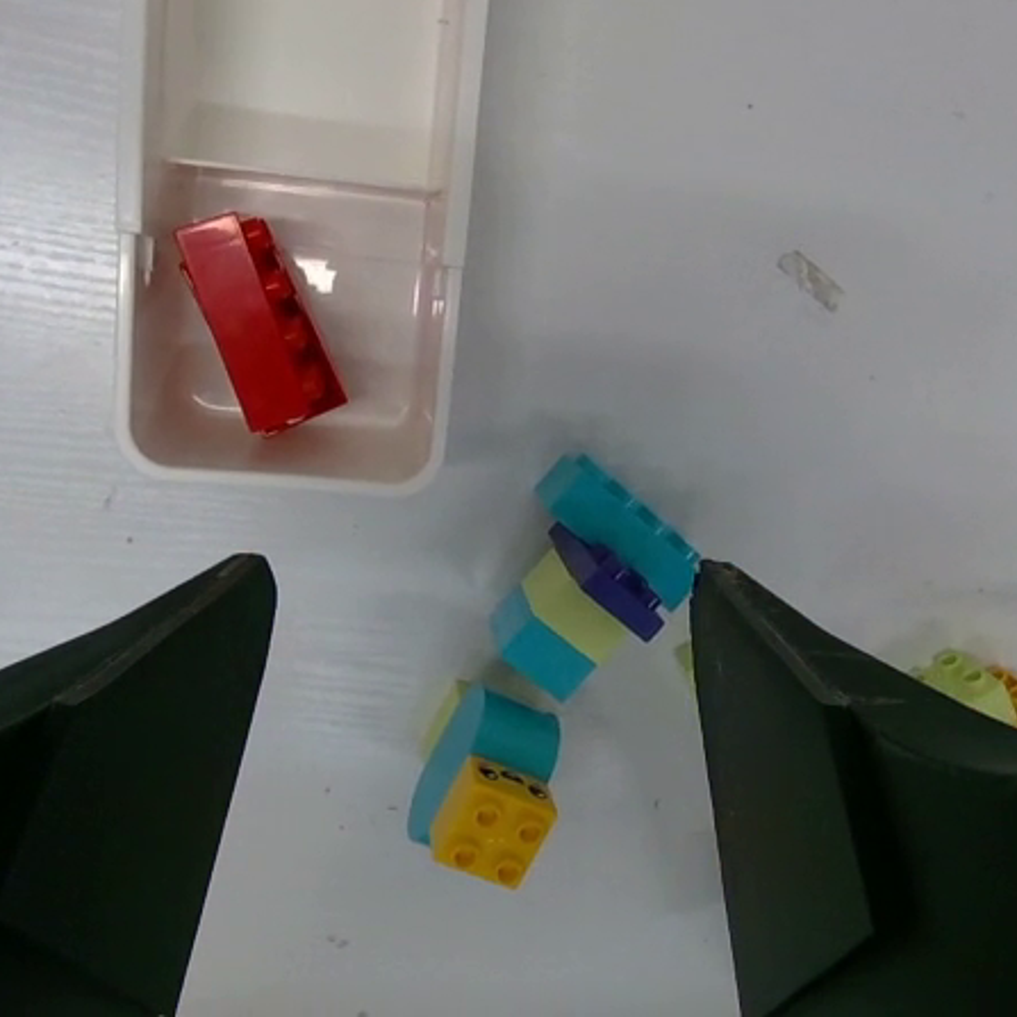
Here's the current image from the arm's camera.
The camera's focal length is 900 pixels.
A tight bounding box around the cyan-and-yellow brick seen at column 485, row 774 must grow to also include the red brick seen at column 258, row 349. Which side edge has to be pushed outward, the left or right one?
Left.

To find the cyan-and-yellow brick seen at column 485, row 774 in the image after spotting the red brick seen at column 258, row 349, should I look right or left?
Right.

